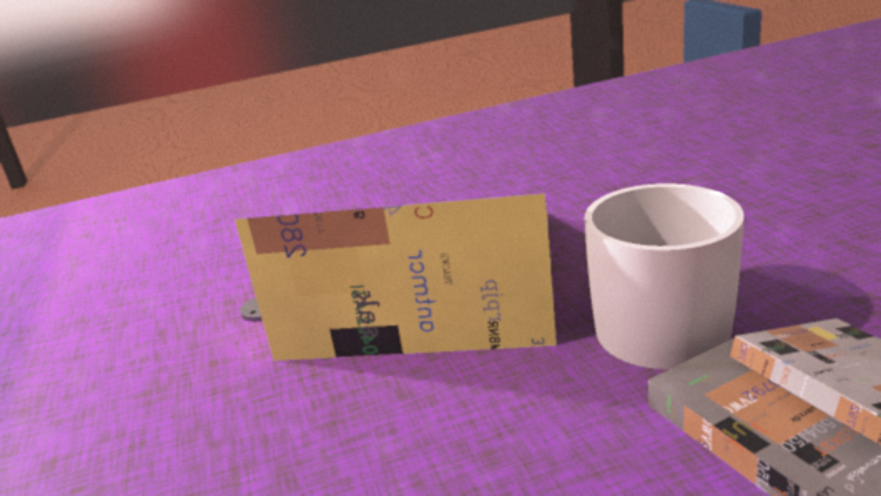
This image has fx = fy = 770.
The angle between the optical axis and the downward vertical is 63°.
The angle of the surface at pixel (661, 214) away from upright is 1°.
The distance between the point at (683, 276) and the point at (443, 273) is 4.5 inches.
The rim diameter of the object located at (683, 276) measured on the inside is 2.6 inches.
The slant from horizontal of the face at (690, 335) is 86°.
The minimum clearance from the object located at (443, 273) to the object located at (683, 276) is 0.7 inches.
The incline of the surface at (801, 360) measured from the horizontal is 16°.
